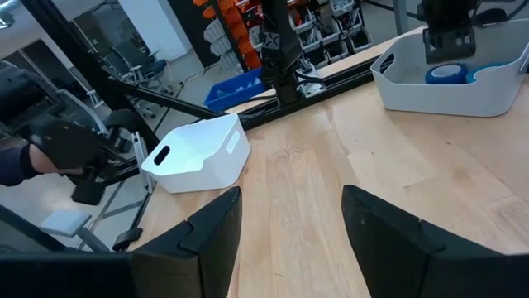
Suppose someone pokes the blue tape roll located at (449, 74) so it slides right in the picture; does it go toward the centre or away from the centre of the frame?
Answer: Away from the centre.
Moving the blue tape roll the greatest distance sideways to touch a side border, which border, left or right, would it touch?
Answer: Left.
